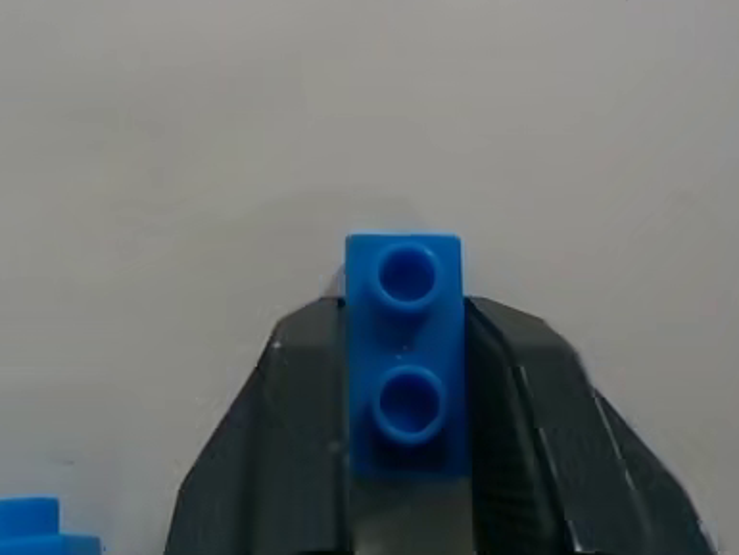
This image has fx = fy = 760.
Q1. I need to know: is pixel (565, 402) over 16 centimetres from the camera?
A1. No

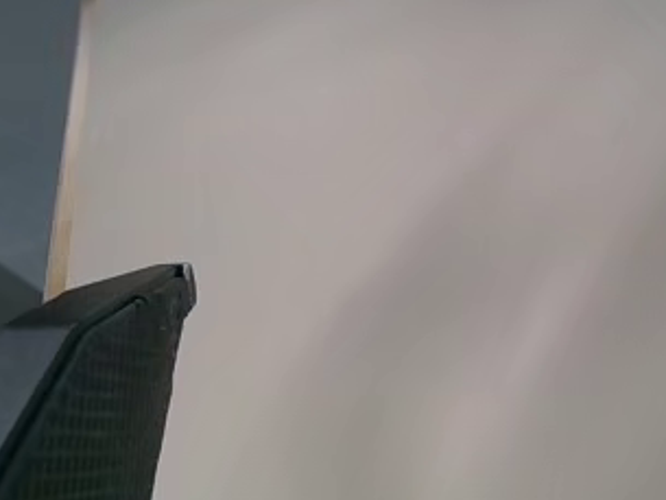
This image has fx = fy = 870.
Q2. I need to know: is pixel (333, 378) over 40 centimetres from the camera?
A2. No

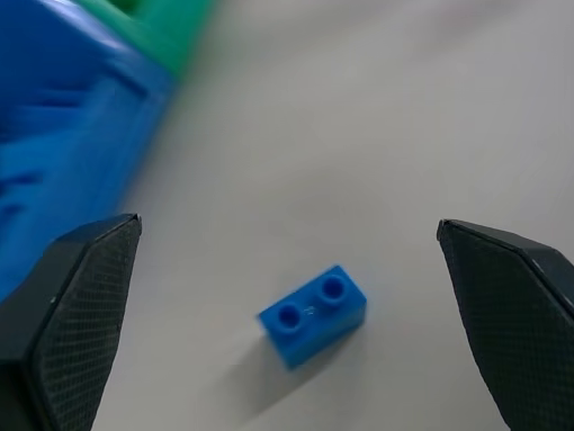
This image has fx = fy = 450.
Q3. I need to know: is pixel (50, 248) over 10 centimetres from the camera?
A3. No

